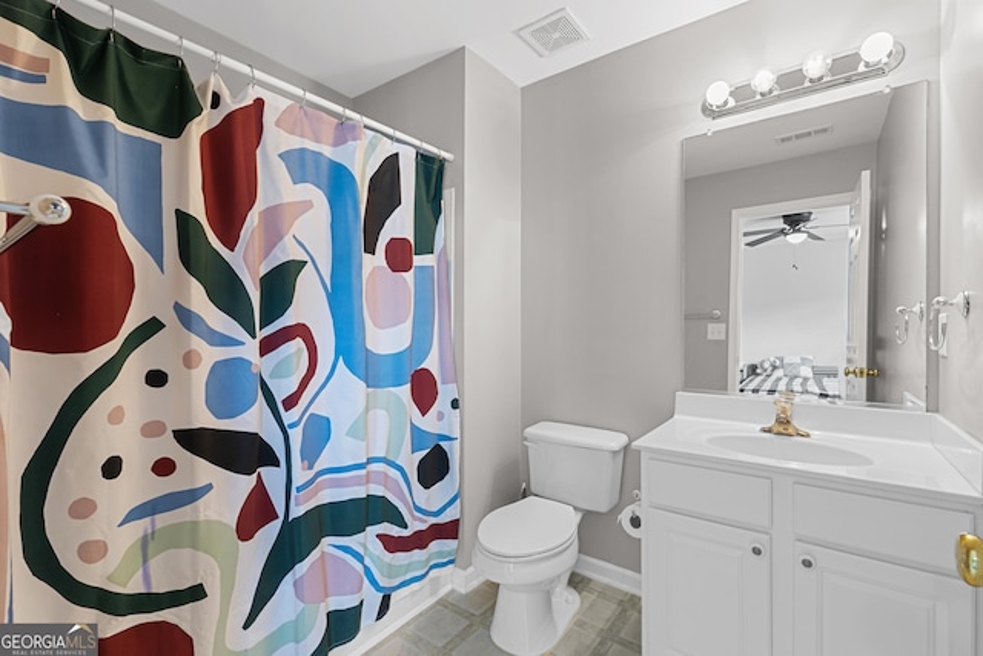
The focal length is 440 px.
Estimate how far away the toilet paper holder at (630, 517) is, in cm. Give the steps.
Edge pixels: (634, 490), (637, 539)
Real span ≈ 19.7 cm
Apparent span = √((637 - 634)² + (539 - 490)²) = 49 px
Depth = focal length × real span / apparent span = 440 × 19.7 / 49 = 176.9 cm
